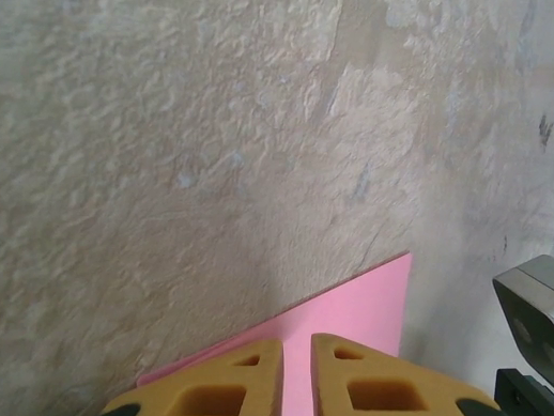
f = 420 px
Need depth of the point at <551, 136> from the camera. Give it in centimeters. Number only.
25.5
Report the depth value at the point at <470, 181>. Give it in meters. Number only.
0.169
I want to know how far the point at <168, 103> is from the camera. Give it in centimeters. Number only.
6.7
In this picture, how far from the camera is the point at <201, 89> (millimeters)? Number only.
71
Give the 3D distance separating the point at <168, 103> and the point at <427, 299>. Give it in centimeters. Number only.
13.3
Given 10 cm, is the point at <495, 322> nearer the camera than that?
no
